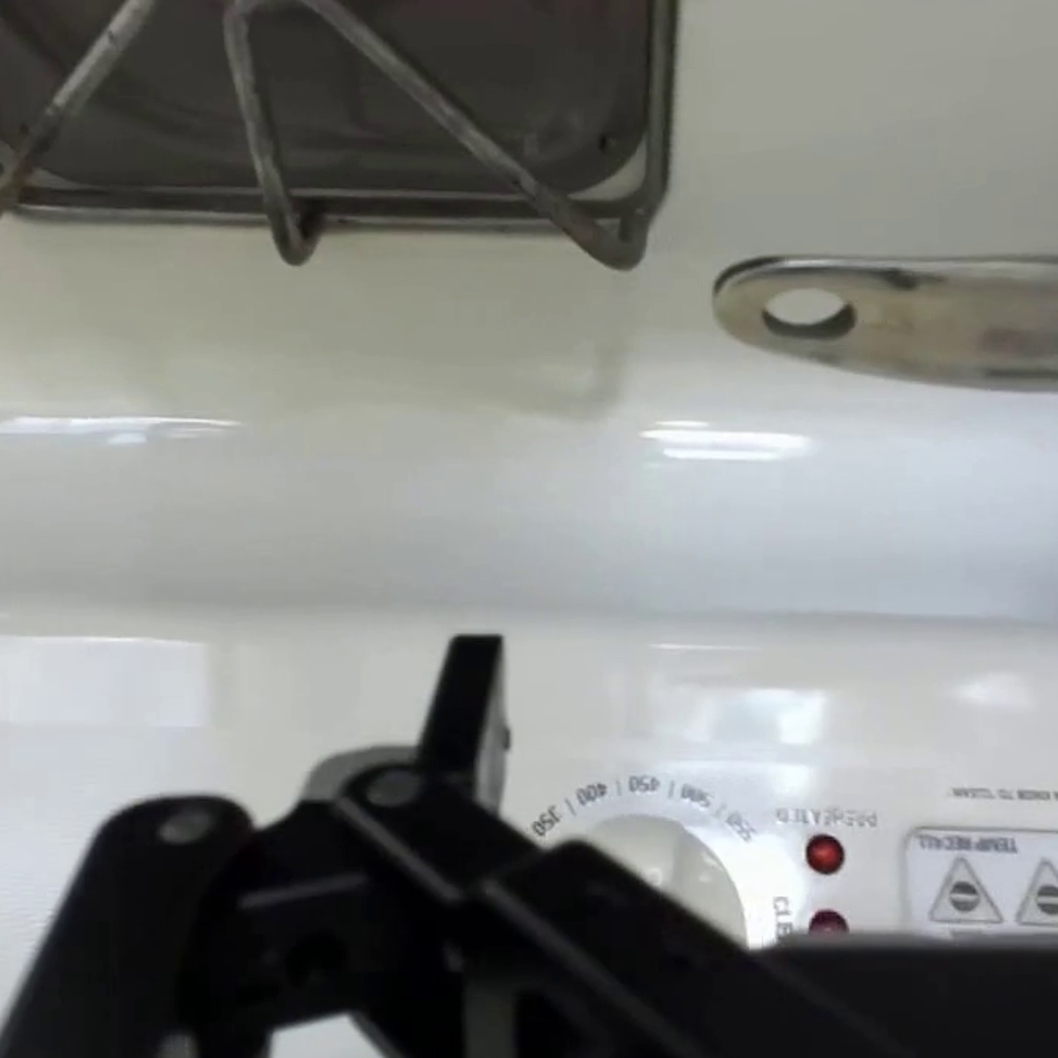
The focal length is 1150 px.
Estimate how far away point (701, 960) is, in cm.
8.5
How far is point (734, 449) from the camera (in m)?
0.408
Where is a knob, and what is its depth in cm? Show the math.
Pixel: (652, 845)
Edge pixels: (611, 818), (742, 905)
Size in pixels = sqrt((742 - 611)**2 + (905 - 818)**2) = 157 px
Physical size ~ 3.7 cm
Distance from the camera = focal length * physical size / size in pixels = 1150 * 3.7 / 157 = 27.1 cm
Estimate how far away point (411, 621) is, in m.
0.303
